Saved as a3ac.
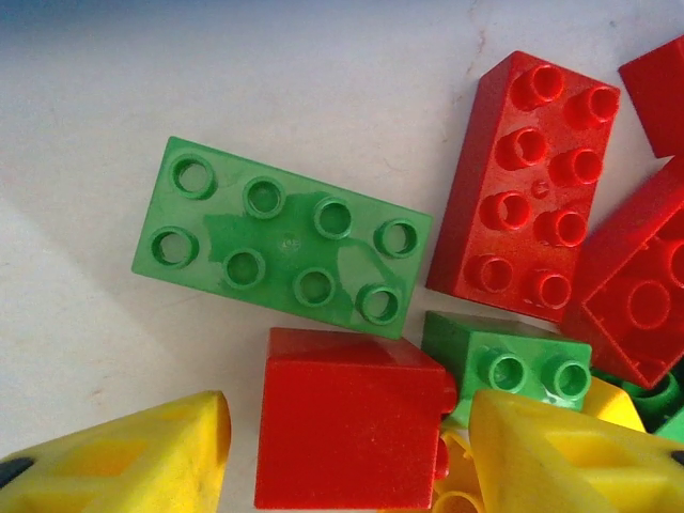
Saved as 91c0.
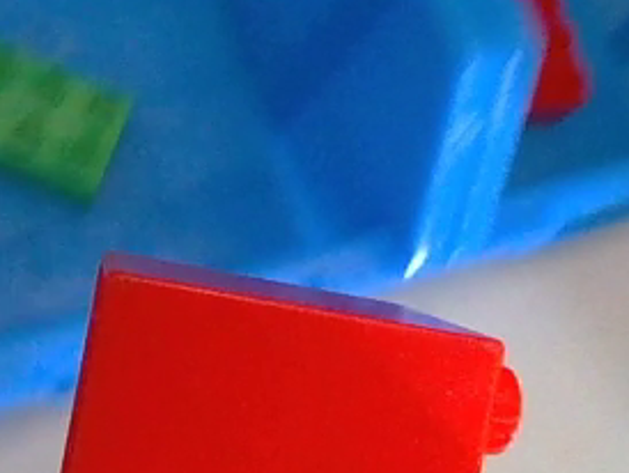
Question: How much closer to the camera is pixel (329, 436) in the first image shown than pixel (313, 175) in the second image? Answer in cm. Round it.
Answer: 19

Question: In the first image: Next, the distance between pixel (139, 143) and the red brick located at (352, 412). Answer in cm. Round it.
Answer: 8

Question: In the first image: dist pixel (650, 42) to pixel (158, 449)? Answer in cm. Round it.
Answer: 17

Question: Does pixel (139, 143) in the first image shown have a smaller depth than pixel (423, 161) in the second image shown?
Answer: yes

